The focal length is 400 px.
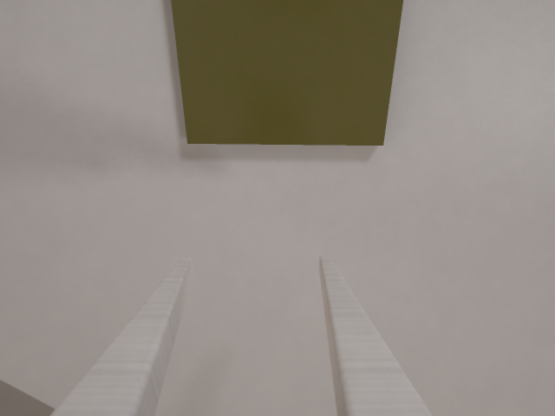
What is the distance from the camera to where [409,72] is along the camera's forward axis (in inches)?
6.87

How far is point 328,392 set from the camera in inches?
11.05

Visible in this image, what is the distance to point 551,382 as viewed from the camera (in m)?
0.270

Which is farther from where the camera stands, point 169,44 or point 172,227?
point 172,227

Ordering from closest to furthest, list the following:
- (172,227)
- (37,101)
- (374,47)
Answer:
(374,47), (37,101), (172,227)

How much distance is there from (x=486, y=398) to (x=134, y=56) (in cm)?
30.5

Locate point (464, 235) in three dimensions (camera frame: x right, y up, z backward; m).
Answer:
(0.100, -0.015, -0.215)

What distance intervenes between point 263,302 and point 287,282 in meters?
0.021

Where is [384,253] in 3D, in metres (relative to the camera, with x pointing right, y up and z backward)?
(0.059, -0.025, -0.222)

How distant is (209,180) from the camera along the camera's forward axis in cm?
20.2

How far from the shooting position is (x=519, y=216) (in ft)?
0.683

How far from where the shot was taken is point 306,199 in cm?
20.6

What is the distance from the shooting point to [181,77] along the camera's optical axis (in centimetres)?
17.2

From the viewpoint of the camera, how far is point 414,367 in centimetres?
26.6

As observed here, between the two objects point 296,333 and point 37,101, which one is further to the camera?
point 296,333

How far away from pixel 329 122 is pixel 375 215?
0.059 metres

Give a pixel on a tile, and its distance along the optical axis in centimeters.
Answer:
(286, 70), 16.9 centimeters
